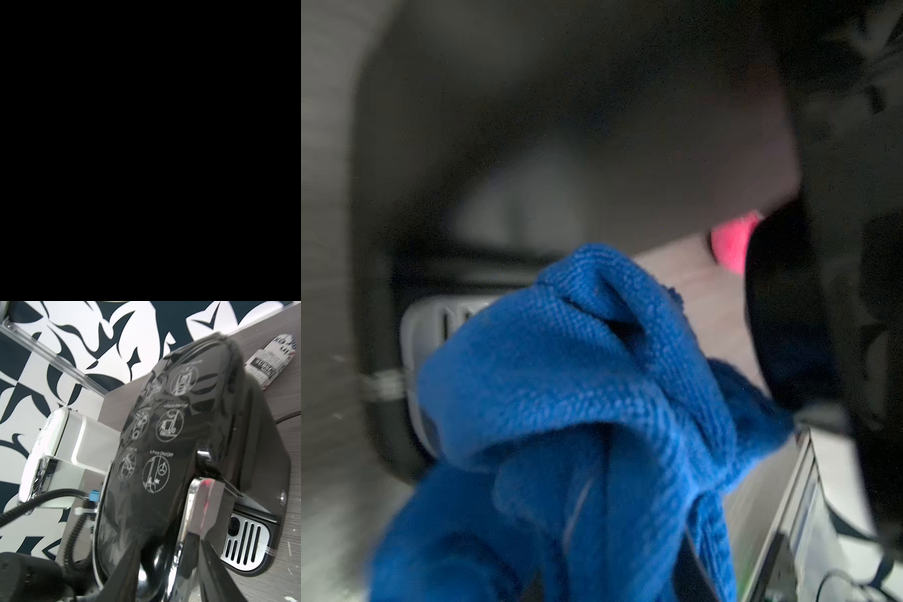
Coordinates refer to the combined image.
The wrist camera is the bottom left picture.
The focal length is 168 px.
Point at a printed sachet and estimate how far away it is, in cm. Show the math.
Position in the image: (273, 360)
Edges: (263, 347), (283, 368)
Size in pixels = sqrt((283 - 263)^2 + (368 - 347)^2) = 29 px
True size: about 5.2 cm
Depth = focal length * true size / size in pixels = 168 * 5.2 / 29 = 30.1 cm
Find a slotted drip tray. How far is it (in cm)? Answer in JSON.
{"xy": [244, 543], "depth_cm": 25.2}
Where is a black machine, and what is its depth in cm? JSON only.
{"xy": [163, 457], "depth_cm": 11.1}
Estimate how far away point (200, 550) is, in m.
0.087
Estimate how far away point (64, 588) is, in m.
0.197
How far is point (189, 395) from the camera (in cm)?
12.3
